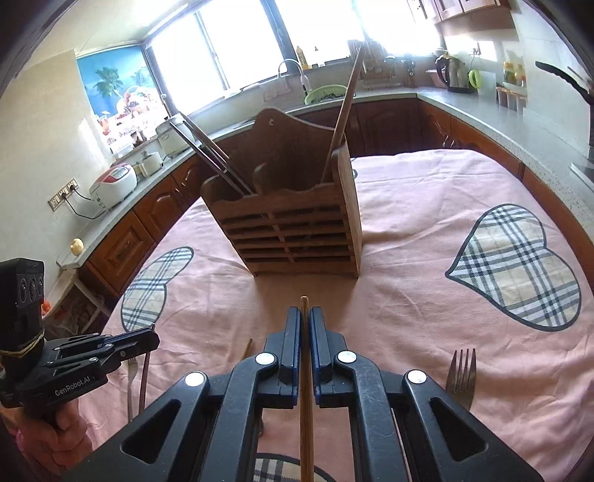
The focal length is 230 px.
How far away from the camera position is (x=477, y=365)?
0.439 feet

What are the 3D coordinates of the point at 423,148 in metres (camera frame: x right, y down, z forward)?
(0.702, -0.607, 1.077)

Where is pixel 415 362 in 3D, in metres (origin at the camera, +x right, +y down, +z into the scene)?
(0.097, 0.092, 0.161)

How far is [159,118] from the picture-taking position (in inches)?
65.63

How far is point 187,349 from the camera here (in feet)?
0.79

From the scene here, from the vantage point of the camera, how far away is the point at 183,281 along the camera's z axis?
337 millimetres

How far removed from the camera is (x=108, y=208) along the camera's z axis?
1.00 m

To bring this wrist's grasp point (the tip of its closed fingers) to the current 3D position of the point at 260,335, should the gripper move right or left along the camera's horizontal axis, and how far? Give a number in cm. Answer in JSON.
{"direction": "left", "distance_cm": 4.5}

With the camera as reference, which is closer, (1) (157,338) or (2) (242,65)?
(1) (157,338)

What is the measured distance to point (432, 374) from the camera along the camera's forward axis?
0.485 ft

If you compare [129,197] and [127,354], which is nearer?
[127,354]

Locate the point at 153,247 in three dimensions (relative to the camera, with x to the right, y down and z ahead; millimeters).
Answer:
(-796, -37, 1043)

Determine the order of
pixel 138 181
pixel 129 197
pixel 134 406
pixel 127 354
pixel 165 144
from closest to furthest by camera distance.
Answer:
1. pixel 127 354
2. pixel 134 406
3. pixel 129 197
4. pixel 138 181
5. pixel 165 144

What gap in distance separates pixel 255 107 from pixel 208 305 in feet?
6.19

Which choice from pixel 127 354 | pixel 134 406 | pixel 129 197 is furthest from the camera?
pixel 129 197

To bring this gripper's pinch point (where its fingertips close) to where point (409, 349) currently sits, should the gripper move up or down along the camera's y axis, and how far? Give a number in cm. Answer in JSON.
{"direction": "down", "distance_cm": 4.7}

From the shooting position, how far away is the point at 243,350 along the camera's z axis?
220 millimetres

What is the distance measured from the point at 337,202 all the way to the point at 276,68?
2.06 meters

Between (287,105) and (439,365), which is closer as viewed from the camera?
(439,365)

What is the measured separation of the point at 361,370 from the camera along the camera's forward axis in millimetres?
67

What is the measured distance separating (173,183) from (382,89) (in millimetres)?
1437

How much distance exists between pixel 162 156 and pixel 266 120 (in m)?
1.82

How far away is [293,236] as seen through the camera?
0.778 ft

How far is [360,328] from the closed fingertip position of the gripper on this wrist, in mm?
99

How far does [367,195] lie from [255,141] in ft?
0.68

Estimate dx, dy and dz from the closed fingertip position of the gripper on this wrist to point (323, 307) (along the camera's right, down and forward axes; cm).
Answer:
(2.2, 2.0, 10.6)

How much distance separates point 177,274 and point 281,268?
0.21 m
